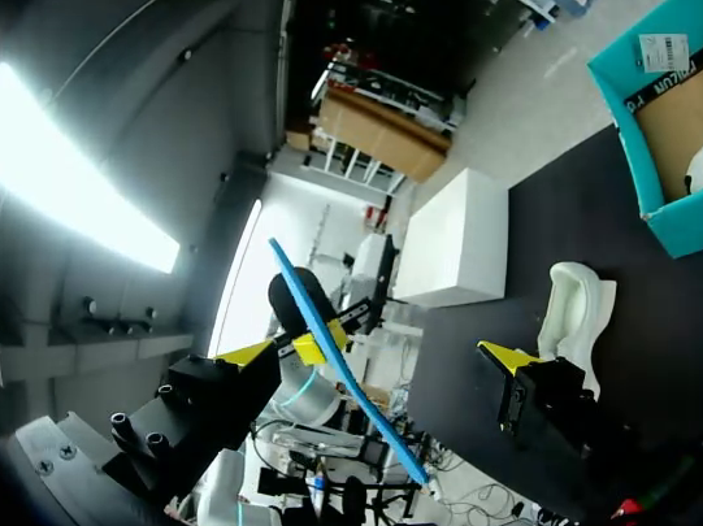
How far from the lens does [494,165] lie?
2052 mm

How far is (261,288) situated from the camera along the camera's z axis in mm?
4926

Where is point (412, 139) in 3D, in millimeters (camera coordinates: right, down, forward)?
(752, -1566, 3185)

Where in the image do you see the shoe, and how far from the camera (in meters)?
(575, 312), 0.316 meters

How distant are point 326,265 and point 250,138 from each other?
286.5 cm

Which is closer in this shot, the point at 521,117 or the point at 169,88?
the point at 521,117

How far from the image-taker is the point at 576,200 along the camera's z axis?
1.294ft

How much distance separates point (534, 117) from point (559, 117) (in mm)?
308

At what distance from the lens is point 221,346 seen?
15.037ft

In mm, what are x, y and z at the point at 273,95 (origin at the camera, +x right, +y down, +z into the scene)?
(-1357, -2720, 3811)

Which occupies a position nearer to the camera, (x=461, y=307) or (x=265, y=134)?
(x=461, y=307)

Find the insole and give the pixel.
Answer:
(343, 378)

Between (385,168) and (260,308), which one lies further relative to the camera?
(385,168)

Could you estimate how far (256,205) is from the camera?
4997 millimetres

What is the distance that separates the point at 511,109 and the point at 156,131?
3763 mm

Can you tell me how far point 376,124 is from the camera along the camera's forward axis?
3119 millimetres

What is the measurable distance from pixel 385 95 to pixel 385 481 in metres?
4.05

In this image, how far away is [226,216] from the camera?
16.115ft

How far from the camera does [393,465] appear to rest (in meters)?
1.66
